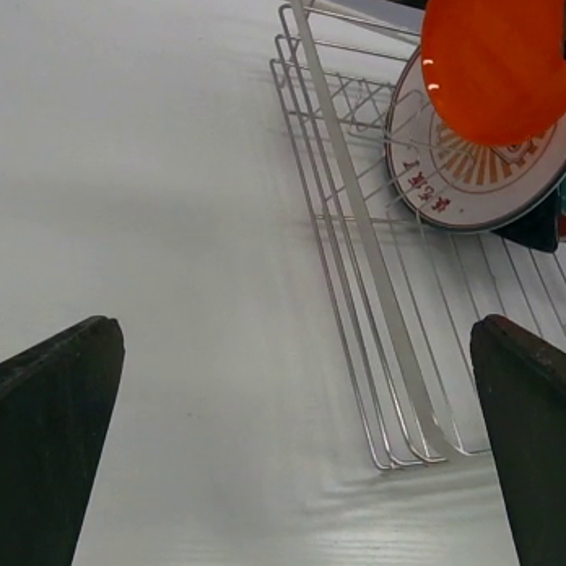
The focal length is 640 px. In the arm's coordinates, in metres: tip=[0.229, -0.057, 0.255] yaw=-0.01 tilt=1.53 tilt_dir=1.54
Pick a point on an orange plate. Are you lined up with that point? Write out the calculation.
Orange plate: at (500, 78)
Going straight down, the gripper lands at: (118, 546)
Error right in the picture ~ 0.187 m
Error up in the picture ~ 0.295 m
Picture right, in the arm's axes = (cos(yaw), sin(yaw)) = (cos(-0.01), sin(-0.01)) = (1.000, -0.010)
Picture up, in the arm's axes = (-sin(yaw), cos(yaw)) = (0.010, 1.000)
Move = error right * picture right + error up * picture up = 0.187 * (1.000, -0.010) + 0.295 * (0.010, 1.000) = (0.190, 0.293) m
Goal = tip + move = (0.229, -0.057) + (0.190, 0.293) = (0.419, 0.236) m
Distance to move = sqrt(0.190**2 + 0.293**2) = 0.349 m
Lined up (within 0.02 m)? 0.349 >= 0.02, so no
